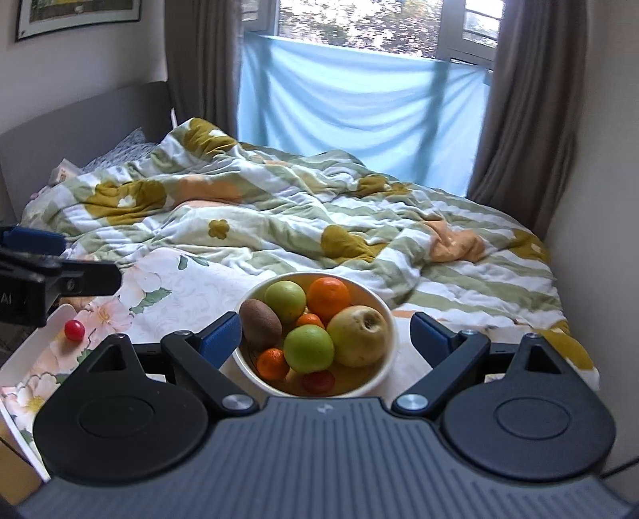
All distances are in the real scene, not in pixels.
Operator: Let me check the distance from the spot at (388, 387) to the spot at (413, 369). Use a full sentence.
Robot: Between the spot at (388, 387) and the spot at (413, 369), the distance is 0.04 m.
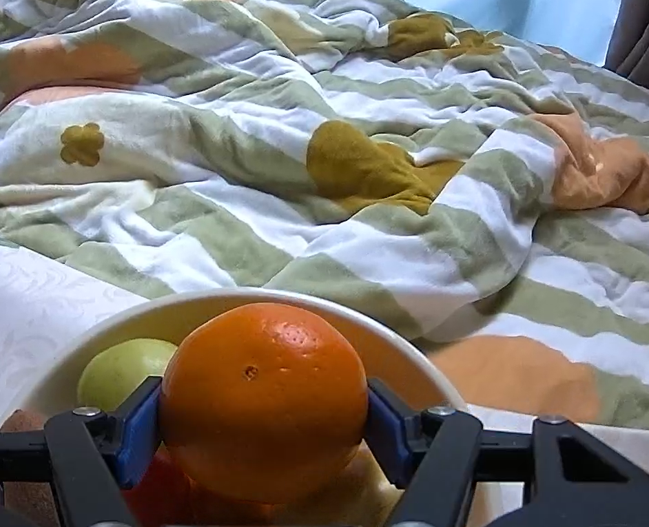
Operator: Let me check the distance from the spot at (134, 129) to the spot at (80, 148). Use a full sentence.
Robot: Between the spot at (134, 129) and the spot at (80, 148), the distance is 0.08 m.
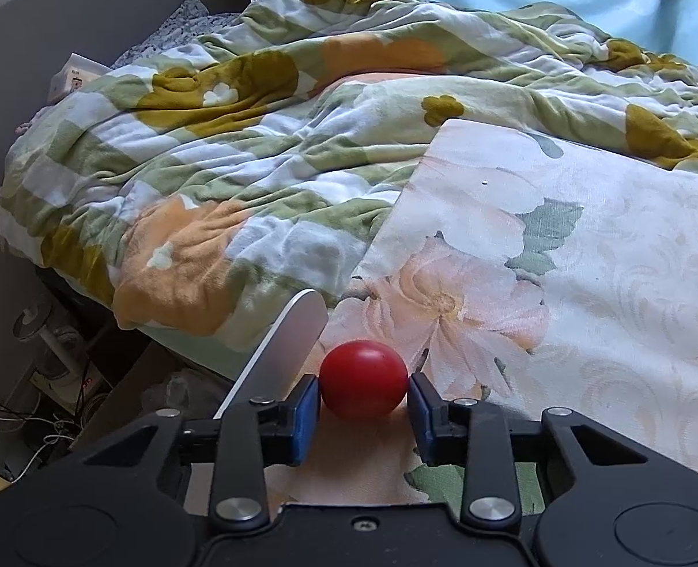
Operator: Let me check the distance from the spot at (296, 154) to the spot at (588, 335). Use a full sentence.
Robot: Between the spot at (296, 154) and the spot at (588, 335), the distance is 0.56 m.
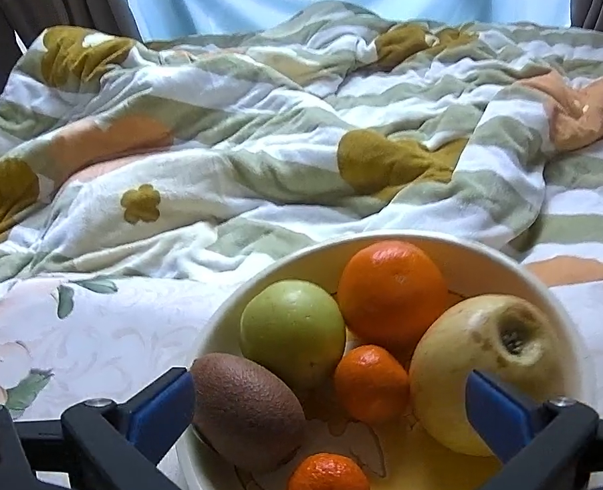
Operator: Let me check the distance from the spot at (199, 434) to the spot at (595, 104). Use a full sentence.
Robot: Between the spot at (199, 434) and the spot at (595, 104), the distance is 0.76 m.
